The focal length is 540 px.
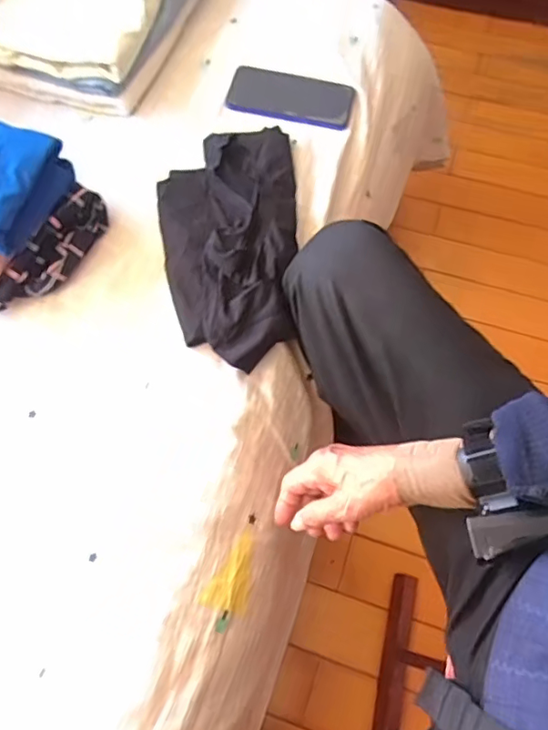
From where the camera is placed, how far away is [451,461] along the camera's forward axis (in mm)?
422

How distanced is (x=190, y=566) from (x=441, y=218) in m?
0.929

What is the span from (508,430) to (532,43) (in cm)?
149.6

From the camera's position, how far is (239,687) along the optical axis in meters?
0.506

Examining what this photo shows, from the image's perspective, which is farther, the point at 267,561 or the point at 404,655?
the point at 404,655

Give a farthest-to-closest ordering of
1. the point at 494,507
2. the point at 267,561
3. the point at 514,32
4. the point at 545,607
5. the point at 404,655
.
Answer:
1. the point at 514,32
2. the point at 404,655
3. the point at 267,561
4. the point at 494,507
5. the point at 545,607

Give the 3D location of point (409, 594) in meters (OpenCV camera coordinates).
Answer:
(0.197, 0.335, 0.789)

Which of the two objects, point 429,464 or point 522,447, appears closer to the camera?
point 522,447

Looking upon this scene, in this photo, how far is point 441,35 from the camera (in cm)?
132.6

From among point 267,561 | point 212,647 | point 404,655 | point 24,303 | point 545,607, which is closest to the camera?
point 545,607

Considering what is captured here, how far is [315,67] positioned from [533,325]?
621mm

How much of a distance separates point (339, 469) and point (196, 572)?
151 millimetres

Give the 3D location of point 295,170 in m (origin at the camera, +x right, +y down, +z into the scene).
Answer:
(0.026, -0.234, 0.650)

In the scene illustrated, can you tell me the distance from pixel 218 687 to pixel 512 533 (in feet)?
0.918

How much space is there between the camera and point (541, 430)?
1.261 ft

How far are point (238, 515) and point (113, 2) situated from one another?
74.0cm

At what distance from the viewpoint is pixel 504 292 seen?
1.066m

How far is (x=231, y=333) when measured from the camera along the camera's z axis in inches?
21.02

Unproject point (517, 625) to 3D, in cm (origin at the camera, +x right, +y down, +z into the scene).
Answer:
(16.1, 17.2, 35.7)

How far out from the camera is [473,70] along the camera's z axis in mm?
1356

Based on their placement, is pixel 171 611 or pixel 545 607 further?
pixel 171 611

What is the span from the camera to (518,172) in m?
1.249

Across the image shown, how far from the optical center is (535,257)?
3.630 ft
